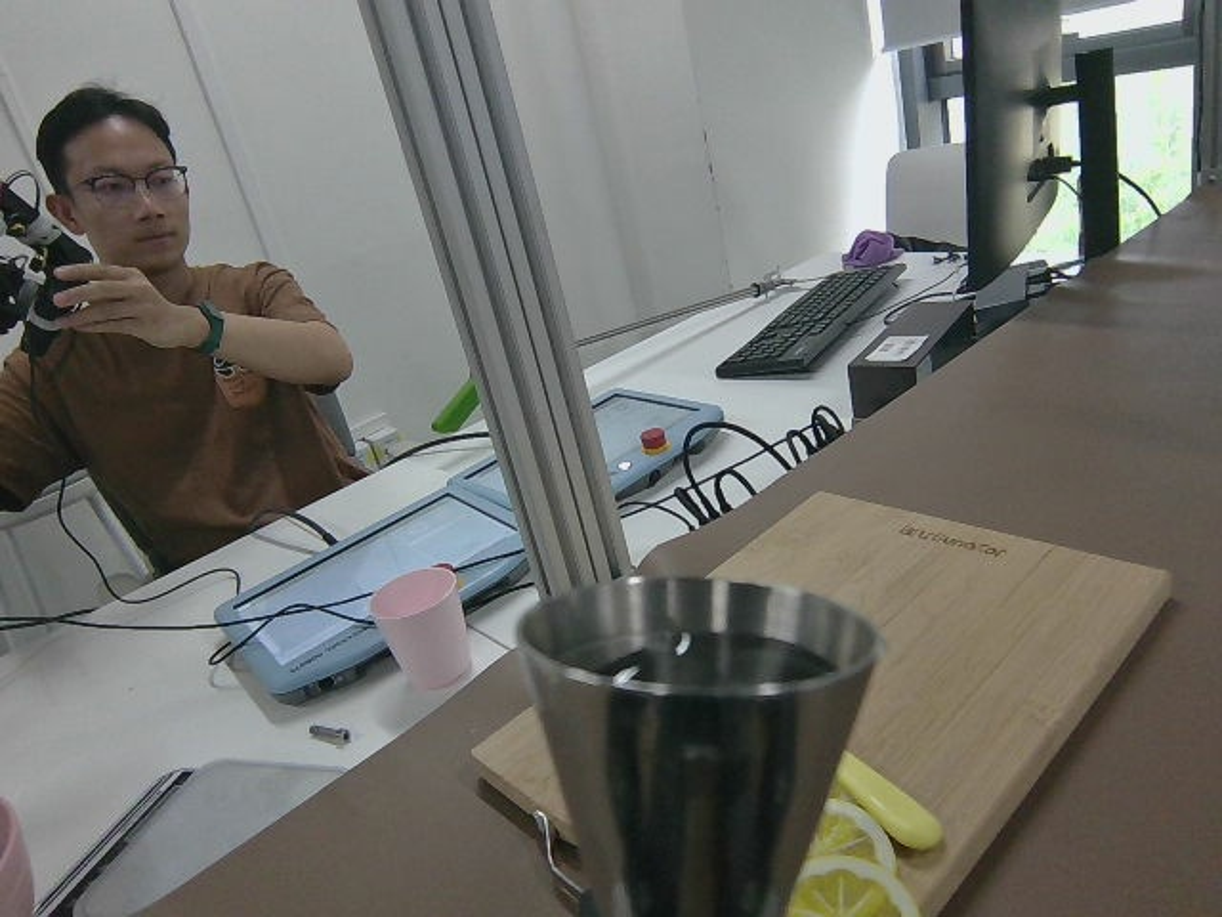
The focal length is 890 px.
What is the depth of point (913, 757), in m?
0.416
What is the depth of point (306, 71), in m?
2.317
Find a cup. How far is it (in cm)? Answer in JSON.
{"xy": [417, 606], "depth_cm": 77.2}
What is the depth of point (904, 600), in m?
0.526
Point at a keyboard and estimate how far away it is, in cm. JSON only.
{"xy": [787, 348], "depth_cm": 125.5}
